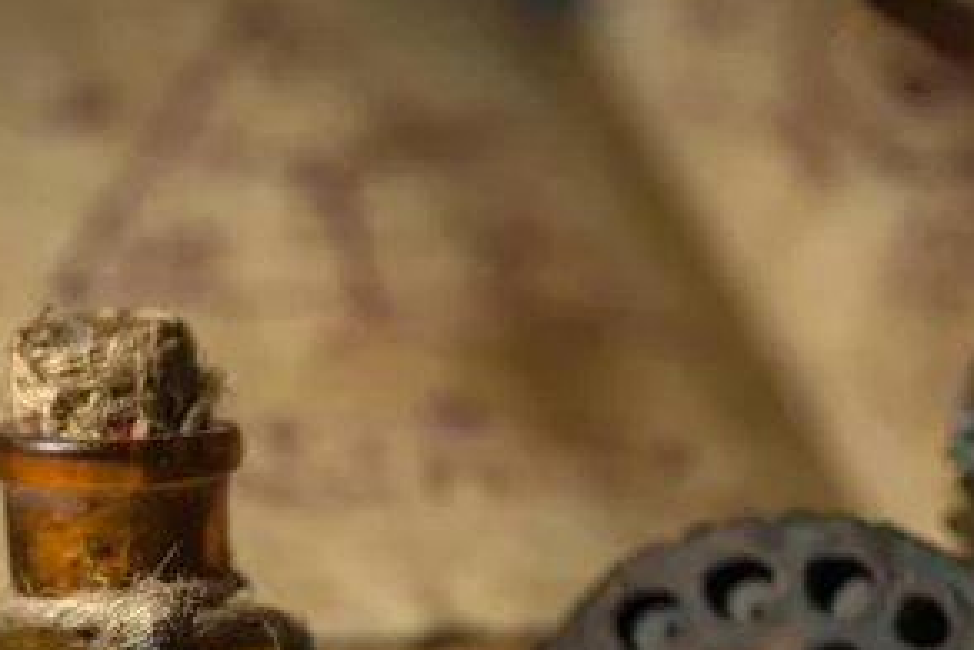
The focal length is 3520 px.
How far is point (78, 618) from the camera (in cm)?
39.2
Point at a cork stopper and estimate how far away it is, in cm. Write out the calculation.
Pixel: (111, 375)
Endpoints: (11, 368), (221, 385)
Size in the image = sqrt((221 - 11)^2 + (385 - 368)^2) = 211 px
Actual size ≈ 2.3 cm
Distance = focal length * actual size / size in the image = 3520 * 2.3 / 211 = 38.4 cm
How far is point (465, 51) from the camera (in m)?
0.590
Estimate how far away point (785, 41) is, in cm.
56.4
